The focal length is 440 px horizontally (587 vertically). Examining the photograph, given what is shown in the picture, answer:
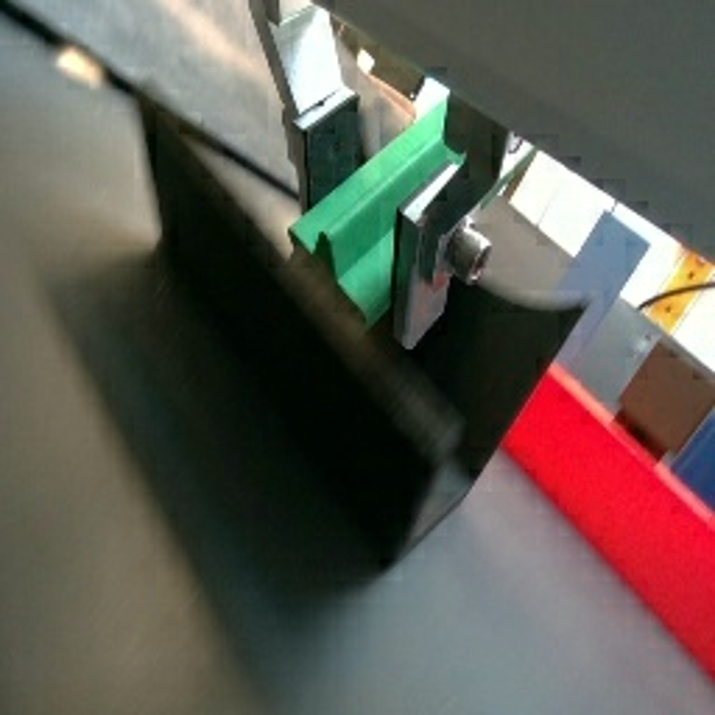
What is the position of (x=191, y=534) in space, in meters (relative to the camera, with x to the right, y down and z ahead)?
(-0.029, 0.025, 0.080)

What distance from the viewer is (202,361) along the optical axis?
12.4 cm

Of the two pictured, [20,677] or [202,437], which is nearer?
[20,677]

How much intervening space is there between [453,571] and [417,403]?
0.223ft

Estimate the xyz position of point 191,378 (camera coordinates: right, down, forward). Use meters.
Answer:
(-0.042, 0.004, 0.115)

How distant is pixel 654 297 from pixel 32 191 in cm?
65.7

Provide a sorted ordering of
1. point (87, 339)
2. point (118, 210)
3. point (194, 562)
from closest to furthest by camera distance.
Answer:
1. point (194, 562)
2. point (87, 339)
3. point (118, 210)

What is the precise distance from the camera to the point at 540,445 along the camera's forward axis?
272 millimetres

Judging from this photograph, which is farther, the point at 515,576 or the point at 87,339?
the point at 515,576

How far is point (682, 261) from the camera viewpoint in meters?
0.560

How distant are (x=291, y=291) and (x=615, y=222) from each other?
13.39 inches

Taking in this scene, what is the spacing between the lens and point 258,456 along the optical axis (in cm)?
11.1

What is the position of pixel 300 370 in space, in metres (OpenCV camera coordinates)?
(-0.012, 0.002, 0.108)

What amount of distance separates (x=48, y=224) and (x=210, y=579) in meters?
0.095

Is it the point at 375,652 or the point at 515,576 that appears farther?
the point at 515,576

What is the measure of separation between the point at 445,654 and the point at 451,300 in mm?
106

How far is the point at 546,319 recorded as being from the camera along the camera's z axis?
0.532 feet

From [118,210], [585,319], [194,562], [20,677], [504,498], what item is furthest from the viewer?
[585,319]

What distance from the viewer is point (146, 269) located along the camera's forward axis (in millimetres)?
140

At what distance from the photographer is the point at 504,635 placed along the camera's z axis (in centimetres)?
12.6

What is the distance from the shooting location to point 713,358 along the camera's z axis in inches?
21.93

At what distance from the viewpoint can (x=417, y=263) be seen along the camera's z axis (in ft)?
0.380
